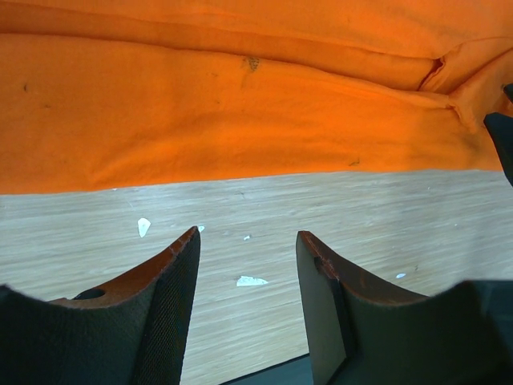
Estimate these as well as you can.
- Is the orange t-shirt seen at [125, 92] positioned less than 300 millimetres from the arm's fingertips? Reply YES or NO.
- YES.
